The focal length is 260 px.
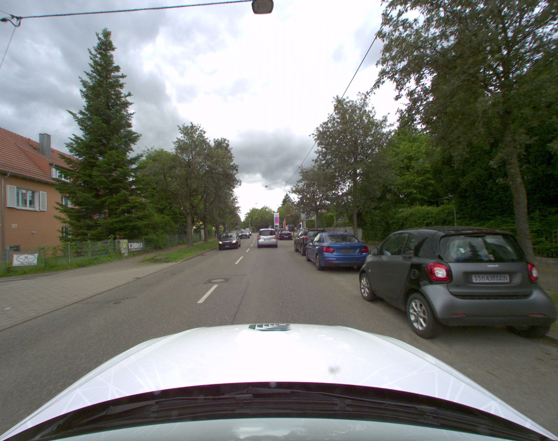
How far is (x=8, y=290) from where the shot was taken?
24.8 feet

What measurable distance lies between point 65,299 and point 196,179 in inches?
762

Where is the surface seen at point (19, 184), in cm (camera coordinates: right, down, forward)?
(-2013, -274, 1875)

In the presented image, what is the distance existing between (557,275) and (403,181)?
10904 millimetres

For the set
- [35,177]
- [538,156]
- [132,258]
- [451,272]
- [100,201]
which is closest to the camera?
[451,272]

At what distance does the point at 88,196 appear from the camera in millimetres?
16869

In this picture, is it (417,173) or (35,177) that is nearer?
(417,173)

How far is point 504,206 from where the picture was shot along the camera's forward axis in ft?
29.3

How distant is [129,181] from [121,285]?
534 inches

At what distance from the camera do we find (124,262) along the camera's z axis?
1370 centimetres

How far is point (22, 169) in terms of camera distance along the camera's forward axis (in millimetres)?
19211

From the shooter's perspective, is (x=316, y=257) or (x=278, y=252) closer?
(x=316, y=257)

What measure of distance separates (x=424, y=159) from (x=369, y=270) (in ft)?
10.8

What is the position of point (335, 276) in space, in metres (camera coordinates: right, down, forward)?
(1.77, 1.75, 8.18)

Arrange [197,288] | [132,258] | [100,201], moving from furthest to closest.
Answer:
[100,201] > [132,258] > [197,288]

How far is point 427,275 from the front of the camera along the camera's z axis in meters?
3.66

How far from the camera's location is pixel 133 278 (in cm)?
899

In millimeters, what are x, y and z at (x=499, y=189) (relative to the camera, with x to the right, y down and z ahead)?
(7239, -1014, 8863)

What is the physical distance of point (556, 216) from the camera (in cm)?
763

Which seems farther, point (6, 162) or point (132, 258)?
point (6, 162)

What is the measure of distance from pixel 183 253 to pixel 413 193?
15236mm

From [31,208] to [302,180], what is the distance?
22981 millimetres

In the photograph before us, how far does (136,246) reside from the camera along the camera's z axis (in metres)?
17.7
